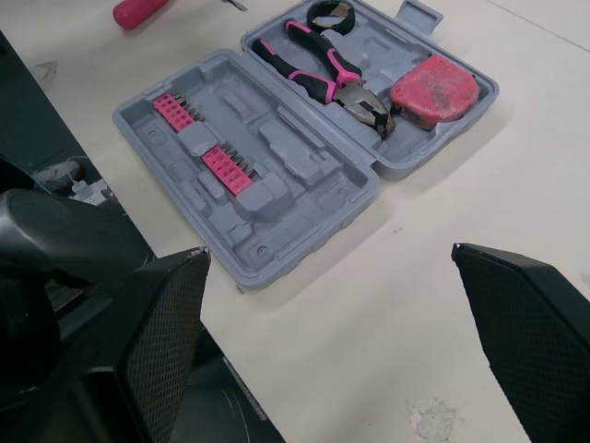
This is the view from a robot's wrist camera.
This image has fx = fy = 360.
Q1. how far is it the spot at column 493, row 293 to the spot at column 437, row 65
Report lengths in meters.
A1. 0.261

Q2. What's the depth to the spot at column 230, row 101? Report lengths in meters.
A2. 0.303

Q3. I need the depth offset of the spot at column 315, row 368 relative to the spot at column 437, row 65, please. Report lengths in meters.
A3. -0.079

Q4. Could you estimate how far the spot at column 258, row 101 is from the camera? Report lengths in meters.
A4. 0.299

